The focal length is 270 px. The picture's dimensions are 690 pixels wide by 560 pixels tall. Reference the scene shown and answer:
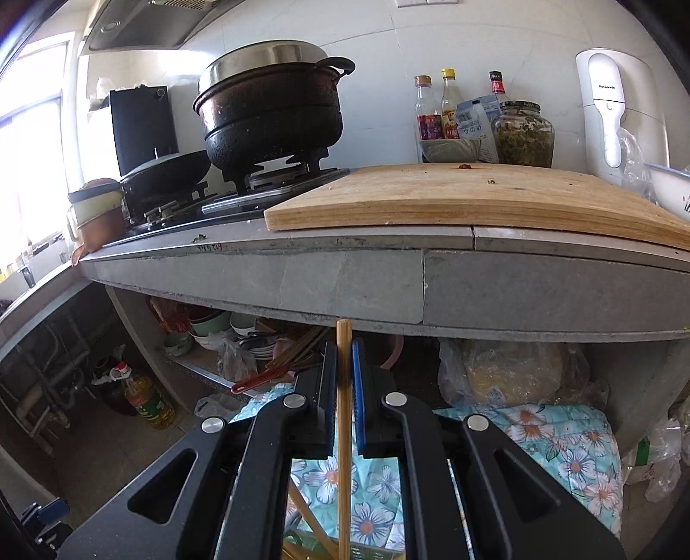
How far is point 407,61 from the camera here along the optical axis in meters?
0.479

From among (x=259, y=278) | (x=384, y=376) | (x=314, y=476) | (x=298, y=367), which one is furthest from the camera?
(x=298, y=367)

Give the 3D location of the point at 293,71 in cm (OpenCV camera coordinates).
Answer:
(-7.5, -32.5, 30.2)

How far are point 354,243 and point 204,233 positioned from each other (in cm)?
20.9

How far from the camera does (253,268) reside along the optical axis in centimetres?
22.1

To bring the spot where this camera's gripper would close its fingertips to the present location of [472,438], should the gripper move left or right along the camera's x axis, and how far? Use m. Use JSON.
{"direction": "right", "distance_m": 0.036}

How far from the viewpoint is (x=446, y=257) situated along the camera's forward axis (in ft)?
0.502

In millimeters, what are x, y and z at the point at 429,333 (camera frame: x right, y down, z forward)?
(63, 35, 183)

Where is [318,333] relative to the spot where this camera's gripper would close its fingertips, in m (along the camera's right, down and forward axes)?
(-0.053, 0.071, 0.447)

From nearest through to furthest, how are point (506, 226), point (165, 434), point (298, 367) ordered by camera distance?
point (506, 226), point (298, 367), point (165, 434)

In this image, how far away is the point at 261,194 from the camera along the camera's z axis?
0.377 meters

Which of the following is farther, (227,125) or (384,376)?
(227,125)

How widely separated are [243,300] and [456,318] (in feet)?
0.630

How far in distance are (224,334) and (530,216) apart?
69.7 centimetres

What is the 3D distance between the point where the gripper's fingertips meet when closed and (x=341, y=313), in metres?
0.077

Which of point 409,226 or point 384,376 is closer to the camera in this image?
point 384,376

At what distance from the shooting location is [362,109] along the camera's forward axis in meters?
0.592

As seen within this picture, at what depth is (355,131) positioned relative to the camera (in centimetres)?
63.1

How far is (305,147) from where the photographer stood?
15.71 inches

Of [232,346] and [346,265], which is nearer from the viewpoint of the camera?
[346,265]

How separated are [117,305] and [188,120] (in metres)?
0.783

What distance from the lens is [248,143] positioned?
35.0 centimetres

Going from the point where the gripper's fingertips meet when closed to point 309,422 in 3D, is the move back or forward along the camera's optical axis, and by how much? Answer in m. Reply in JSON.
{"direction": "back", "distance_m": 0.054}

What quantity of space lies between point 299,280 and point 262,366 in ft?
1.658

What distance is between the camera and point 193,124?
2.666 ft

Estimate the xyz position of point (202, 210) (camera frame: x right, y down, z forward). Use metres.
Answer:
(-0.287, -0.153, 0.475)

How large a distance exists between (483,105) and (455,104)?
0.254ft
